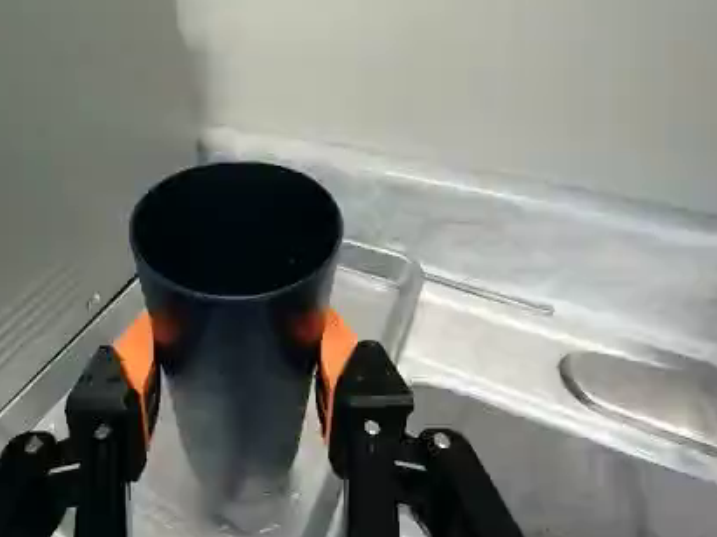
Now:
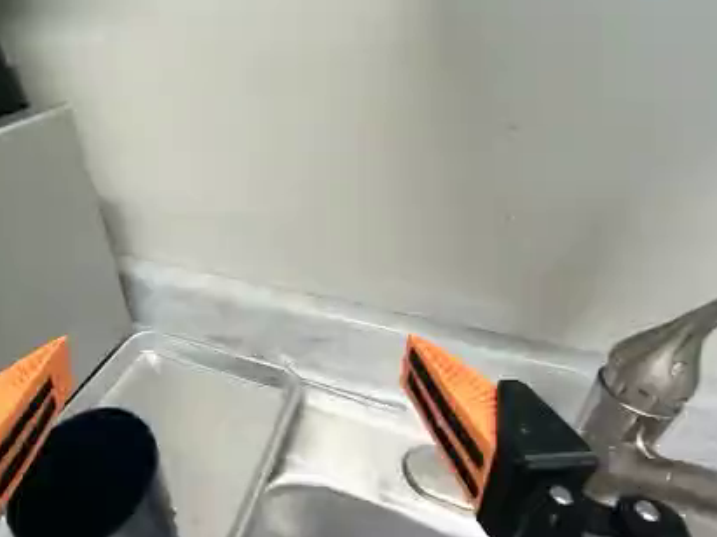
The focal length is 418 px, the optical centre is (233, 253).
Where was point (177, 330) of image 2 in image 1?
hidden
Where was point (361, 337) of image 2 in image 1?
[513, 217]
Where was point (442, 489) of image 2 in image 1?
[619, 401]
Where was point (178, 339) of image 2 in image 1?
hidden
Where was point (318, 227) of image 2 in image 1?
[480, 60]
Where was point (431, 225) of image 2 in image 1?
[664, 48]
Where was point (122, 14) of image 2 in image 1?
out of view
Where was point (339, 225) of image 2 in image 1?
[514, 55]
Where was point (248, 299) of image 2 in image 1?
[358, 169]
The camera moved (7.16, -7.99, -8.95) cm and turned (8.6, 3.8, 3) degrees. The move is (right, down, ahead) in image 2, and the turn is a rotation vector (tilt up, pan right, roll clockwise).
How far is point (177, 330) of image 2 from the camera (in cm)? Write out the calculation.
Same point in image 1: hidden, so can't triangulate
Estimated depth ≈ 56.9 cm
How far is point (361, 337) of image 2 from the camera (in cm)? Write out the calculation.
Same point in image 1: (513, 217)
Lens distortion: small
With the camera's turn undone = (513, 217) rotated by (-8.6, -3.8, -3) degrees = (473, 267)
Parallax in x = 473 − 361 = 112 px
Pixels from centre = 473 − 233 = 240 px
Depth = (focal length × move right − pixels from centre × move ahead) / parallax = (418 × 7.16 − 240 × (-8.95)) / 112 = (2992.88 − (-2148)) / 112 = 5140.88 / 112 = 45.9 cm
